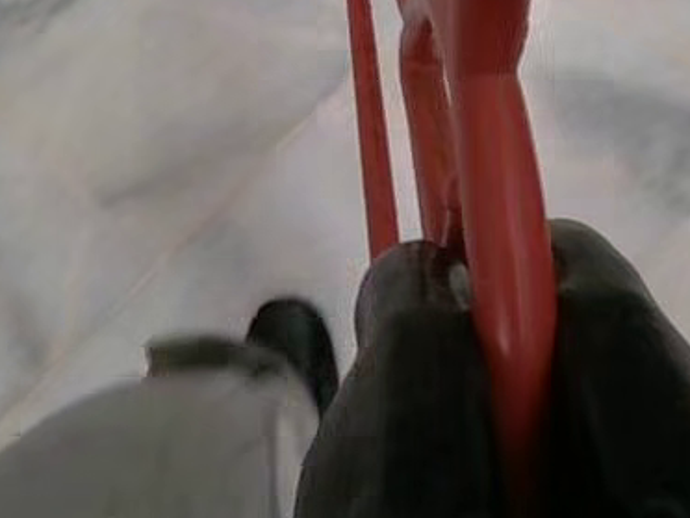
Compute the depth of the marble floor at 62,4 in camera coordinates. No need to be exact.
I'd say 60 centimeters.

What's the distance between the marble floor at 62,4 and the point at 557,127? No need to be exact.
I'd say 42 centimeters.

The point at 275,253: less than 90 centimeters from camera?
Yes.

